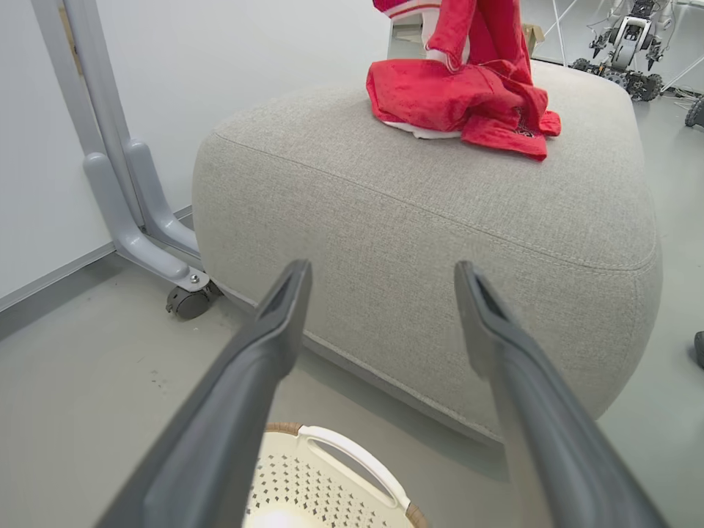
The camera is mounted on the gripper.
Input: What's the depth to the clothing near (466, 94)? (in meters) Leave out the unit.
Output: 0.366
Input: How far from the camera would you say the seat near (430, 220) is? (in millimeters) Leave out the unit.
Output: 345
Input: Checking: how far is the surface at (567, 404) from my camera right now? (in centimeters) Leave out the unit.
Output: 7.0
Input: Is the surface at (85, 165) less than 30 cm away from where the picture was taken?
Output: No.
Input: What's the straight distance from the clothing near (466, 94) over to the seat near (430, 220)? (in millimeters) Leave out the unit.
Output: 139
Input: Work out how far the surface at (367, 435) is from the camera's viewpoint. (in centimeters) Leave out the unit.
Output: 51.4
